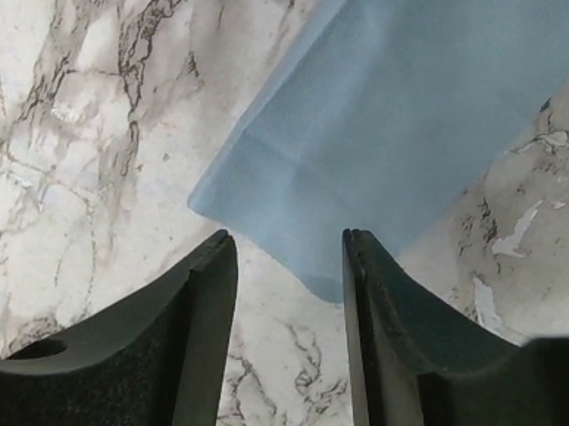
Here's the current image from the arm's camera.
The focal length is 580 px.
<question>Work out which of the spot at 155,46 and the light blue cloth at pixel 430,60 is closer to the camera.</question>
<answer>the light blue cloth at pixel 430,60</answer>
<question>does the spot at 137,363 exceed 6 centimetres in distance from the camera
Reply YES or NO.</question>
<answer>YES</answer>
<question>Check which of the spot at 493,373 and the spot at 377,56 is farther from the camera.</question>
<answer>the spot at 377,56</answer>
